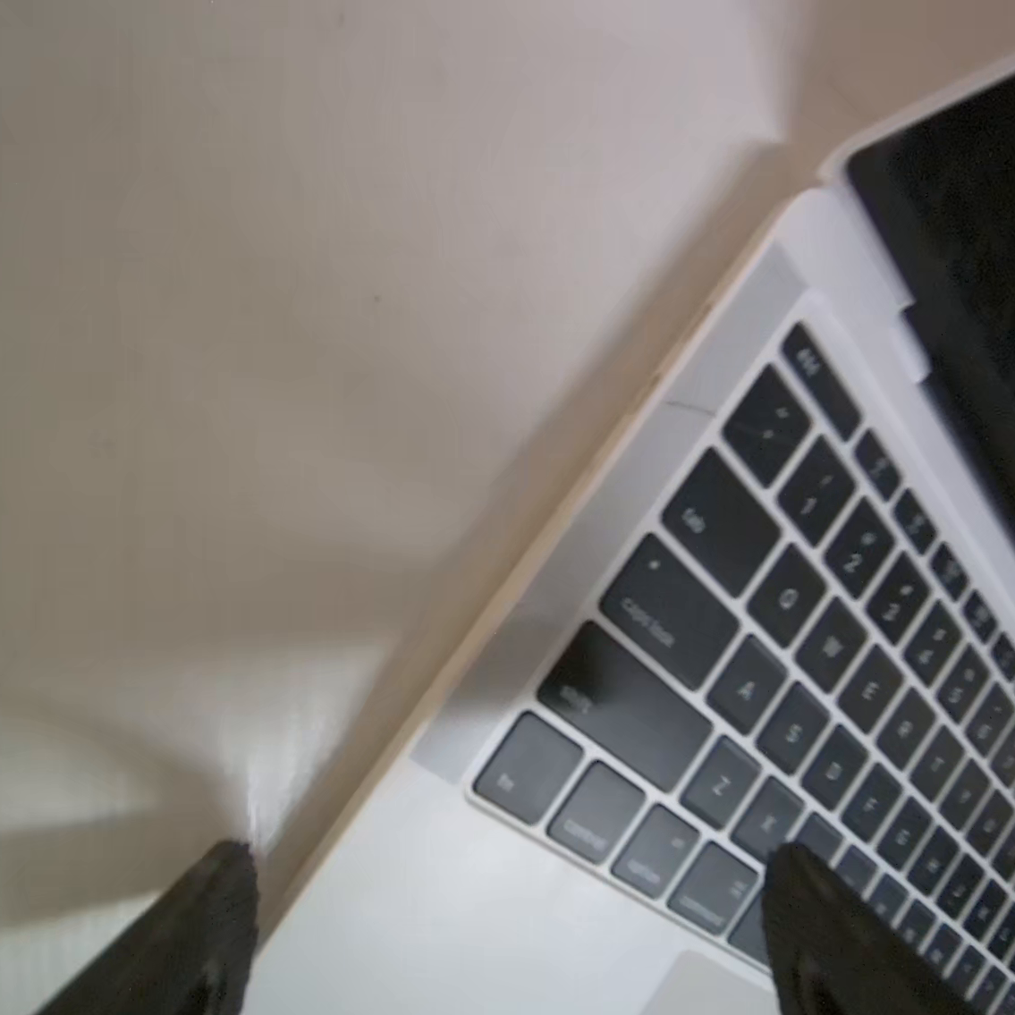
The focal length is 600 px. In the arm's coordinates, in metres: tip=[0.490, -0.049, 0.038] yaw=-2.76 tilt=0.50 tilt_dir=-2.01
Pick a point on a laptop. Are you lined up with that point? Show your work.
Laptop: pixel (853, 620)
Spot straight below the gripper: (485, 821)
Gap right in the image ~ 0.086 m
Gap up in the image ~ 0.027 m
Image right, in the arm's axes = (cos(yaw), sin(yaw)) = (cos(-2.76), sin(-2.76)) = (-0.928, -0.372)
Image up, in the arm's axes = (-sin(yaw), cos(yaw)) = (0.372, -0.928)
Move = gap right * image right + gap up * image up = 0.086 * (-0.928, -0.372) + 0.027 * (0.372, -0.928) = (-0.070, -0.057) m
Target = tip + move = (0.490, -0.049) + (-0.070, -0.057) = (0.420, -0.106) m
Distance to move = sqrt((-0.070)**2 + (-0.057)**2) = 0.090 m
Lined up (within 0.02 m)? 0.090 >= 0.02, so no
